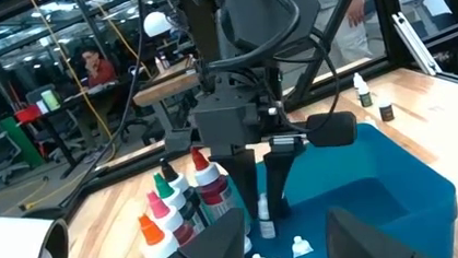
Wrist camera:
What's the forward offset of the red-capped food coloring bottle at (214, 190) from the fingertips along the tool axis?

roughly 25.5 centimeters

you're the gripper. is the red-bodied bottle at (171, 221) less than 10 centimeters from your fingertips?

no

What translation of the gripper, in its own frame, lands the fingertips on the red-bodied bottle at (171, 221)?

9.0 centimeters left, then 10.9 centimeters down, then 19.7 centimeters forward

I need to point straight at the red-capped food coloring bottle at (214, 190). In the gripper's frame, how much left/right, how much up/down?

5.5 centimeters left, then 10.4 centimeters down

